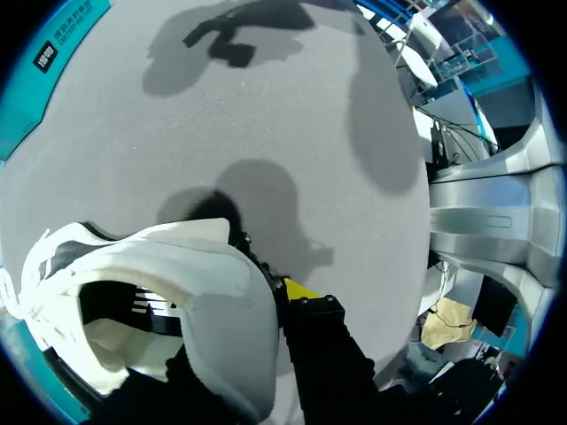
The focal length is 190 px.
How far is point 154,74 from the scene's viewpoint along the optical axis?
0.128 metres

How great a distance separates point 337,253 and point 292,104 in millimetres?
153

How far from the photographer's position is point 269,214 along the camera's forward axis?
0.522 ft

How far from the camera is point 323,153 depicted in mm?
170

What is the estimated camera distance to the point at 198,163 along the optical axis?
14.5 cm

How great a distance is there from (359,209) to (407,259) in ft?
0.363

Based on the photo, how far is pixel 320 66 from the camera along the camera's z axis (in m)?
0.169

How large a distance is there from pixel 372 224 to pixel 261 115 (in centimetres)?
15.7

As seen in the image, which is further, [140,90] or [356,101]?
[356,101]

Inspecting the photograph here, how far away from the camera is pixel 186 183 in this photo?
0.470ft

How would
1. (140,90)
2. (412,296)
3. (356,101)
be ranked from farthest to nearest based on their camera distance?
(412,296), (356,101), (140,90)

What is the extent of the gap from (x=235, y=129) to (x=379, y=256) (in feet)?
0.654

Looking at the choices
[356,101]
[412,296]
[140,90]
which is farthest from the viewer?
[412,296]

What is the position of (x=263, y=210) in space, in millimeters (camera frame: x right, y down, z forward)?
(-12, -1, 158)

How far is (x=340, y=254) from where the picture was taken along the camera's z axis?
6.87 inches

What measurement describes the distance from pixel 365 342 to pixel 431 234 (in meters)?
0.451

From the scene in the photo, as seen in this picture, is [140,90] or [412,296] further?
[412,296]

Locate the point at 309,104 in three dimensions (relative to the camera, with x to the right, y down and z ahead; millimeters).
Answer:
(33, -110, 166)

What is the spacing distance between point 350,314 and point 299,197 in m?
0.147

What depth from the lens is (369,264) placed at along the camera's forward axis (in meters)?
0.183

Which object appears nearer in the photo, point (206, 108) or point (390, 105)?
point (206, 108)

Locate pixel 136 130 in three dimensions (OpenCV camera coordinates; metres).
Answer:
(-0.134, -0.078, 0.129)

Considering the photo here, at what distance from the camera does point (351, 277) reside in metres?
0.178
